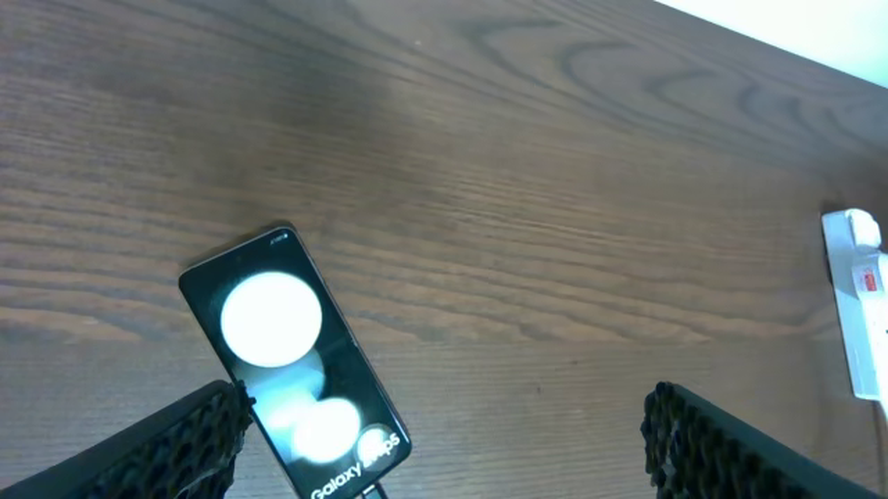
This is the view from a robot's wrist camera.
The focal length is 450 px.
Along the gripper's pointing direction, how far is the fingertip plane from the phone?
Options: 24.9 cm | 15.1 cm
15.1 cm

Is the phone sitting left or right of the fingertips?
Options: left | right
left

